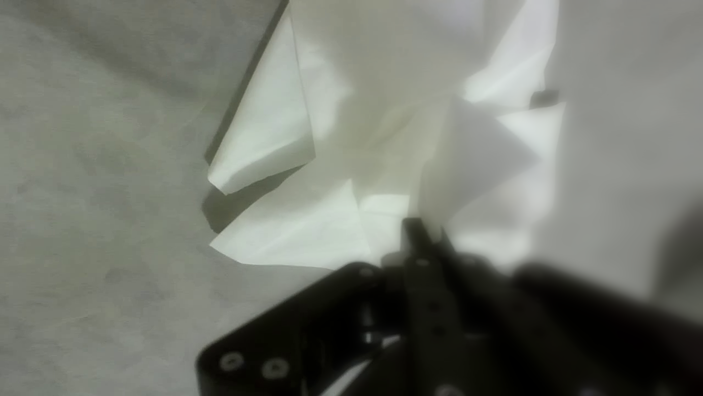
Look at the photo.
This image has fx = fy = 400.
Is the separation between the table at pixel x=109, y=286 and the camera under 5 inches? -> no
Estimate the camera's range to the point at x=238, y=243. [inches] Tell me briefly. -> I'd estimate 10.5 inches.
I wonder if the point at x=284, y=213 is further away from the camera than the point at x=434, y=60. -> yes
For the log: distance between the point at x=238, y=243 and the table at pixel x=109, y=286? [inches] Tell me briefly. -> Roughly 5.4 inches.
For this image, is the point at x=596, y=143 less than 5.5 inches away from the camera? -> no
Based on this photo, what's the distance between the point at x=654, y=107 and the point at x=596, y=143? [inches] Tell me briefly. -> 1.5 inches or so.
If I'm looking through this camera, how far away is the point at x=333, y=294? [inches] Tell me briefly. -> Depth: 4.3 inches.
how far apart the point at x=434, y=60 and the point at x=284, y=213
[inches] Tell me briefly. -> That's roughly 4.9 inches.
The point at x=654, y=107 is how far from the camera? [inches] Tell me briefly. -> 9.8 inches.
